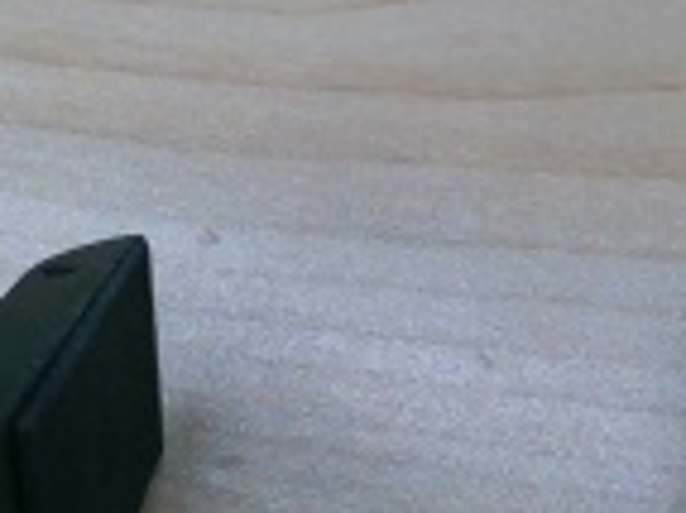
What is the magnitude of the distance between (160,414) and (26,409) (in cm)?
4.3

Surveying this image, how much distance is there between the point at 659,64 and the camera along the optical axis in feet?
0.436

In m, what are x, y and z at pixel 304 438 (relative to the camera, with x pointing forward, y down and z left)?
(0.110, 0.019, 0.004)

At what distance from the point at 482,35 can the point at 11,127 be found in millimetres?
60

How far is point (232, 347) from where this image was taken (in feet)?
0.378

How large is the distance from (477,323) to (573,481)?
0.067 feet

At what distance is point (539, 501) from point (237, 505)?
0.031m

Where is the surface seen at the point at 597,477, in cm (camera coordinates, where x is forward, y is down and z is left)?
(10.7, 2.3, -2.7)

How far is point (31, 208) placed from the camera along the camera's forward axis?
0.124 metres

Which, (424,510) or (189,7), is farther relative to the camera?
(189,7)

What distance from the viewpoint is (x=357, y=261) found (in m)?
0.120

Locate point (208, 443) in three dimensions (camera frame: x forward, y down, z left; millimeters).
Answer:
(110, 20, 14)

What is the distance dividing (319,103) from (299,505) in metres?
0.051

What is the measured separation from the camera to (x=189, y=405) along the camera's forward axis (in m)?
0.112

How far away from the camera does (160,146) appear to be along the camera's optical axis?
128 millimetres

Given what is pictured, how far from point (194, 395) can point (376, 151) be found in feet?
0.122

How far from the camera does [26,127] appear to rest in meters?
0.130

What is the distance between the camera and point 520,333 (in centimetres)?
11.5

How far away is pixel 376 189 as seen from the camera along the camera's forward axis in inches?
4.90

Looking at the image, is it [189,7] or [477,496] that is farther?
[189,7]
